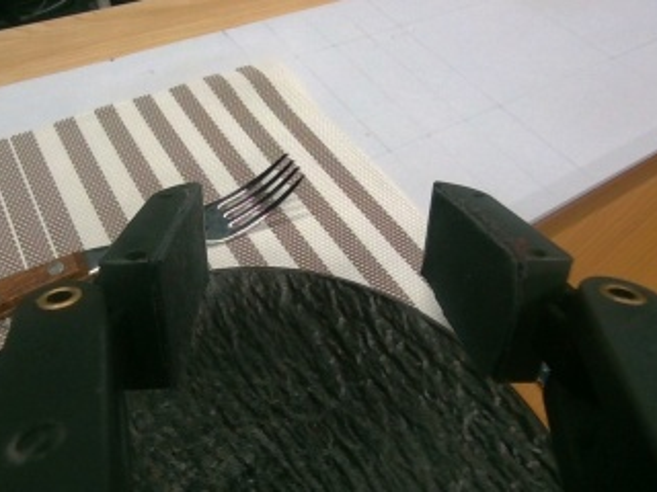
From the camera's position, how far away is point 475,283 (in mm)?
90

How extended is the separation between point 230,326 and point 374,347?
0.059 metres

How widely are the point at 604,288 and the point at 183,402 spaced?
136mm

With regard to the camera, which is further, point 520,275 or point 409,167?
point 409,167

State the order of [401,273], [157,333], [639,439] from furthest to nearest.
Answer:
1. [401,273]
2. [157,333]
3. [639,439]

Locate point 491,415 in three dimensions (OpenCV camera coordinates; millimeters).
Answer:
(61, 64, 172)

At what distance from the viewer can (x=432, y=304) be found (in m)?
0.211

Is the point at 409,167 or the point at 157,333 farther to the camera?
the point at 409,167

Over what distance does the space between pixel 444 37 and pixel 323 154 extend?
0.182 meters

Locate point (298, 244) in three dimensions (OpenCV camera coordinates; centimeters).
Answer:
(-1.5, -0.1, 22.2)

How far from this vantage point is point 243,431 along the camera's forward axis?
155 millimetres

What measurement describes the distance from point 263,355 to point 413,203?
0.124m

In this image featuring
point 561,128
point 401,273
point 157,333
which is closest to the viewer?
point 157,333

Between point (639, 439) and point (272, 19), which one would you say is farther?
point (272, 19)

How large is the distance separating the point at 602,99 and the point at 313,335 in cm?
29.1

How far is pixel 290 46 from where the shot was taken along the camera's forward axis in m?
0.336

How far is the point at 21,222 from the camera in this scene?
20.9cm

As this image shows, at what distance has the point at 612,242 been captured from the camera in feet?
0.801

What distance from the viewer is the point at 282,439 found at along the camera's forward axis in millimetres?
155

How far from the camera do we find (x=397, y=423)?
6.42 inches

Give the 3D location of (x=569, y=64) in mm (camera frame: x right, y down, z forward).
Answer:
(187, -142, 361)

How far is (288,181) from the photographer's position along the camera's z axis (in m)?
0.249

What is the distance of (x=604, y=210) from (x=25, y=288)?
0.298m
